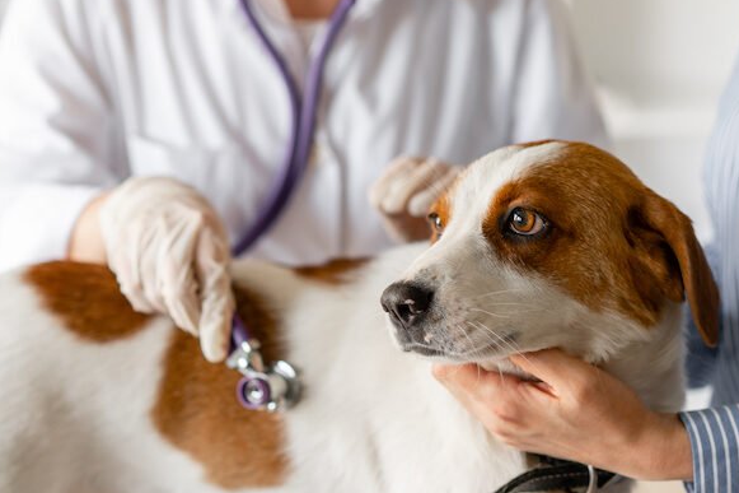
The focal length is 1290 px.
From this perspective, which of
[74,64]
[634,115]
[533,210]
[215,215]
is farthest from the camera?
[634,115]

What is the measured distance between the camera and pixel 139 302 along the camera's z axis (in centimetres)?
117

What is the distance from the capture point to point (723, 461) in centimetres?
99

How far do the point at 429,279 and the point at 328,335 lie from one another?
25 cm

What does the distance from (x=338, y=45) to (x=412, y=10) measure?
105mm

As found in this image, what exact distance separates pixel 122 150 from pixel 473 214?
66cm

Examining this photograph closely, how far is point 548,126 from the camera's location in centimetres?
153

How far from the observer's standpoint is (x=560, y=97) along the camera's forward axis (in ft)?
5.05

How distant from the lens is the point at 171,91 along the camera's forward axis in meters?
1.51

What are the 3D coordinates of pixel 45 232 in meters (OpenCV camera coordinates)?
(-0.33, -0.01, 1.34)

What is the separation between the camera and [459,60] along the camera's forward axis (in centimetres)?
156

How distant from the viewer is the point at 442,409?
1142mm

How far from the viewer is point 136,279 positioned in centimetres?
116

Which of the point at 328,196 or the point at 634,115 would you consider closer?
the point at 328,196

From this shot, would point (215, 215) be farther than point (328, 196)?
No

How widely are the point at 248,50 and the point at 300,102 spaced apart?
0.09 meters

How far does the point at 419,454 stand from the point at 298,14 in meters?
0.62

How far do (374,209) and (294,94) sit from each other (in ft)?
0.56

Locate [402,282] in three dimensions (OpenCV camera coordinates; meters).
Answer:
(0.02, 0.03, 0.96)

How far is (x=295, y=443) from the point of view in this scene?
118 centimetres

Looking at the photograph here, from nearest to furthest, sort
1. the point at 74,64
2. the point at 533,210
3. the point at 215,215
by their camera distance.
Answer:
the point at 533,210 < the point at 215,215 < the point at 74,64

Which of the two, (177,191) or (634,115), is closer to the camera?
(177,191)

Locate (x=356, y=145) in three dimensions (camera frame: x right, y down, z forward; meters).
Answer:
(-0.01, -0.12, 1.51)
